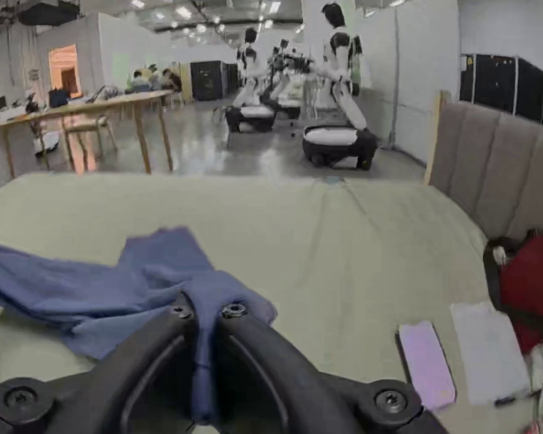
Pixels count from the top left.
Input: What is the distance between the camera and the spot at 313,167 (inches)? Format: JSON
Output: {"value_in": 96.5}
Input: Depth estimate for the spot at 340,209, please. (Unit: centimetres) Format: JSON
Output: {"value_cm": 79.0}
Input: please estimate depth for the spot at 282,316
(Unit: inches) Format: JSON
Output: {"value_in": 17.2}
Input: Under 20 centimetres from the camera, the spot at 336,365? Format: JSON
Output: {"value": false}
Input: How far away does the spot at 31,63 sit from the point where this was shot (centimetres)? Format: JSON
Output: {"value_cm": 416.5}
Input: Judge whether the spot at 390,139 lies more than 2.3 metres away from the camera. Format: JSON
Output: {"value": true}
